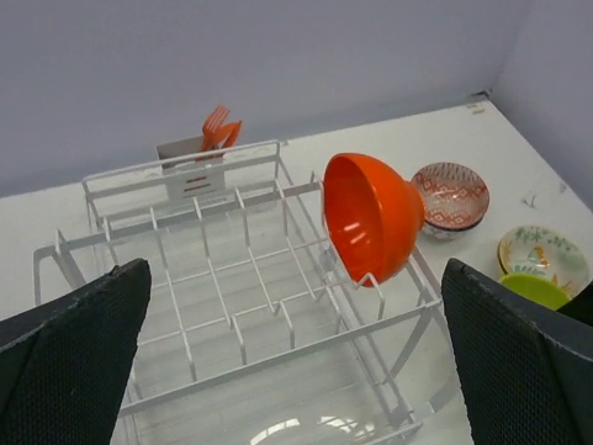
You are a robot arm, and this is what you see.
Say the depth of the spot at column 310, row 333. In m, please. 0.626 metres
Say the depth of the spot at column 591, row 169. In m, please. 0.824 metres
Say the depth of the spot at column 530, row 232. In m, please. 0.681 metres
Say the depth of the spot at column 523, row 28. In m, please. 0.893 metres
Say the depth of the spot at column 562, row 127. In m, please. 0.860 metres
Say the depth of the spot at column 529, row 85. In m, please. 0.910 metres
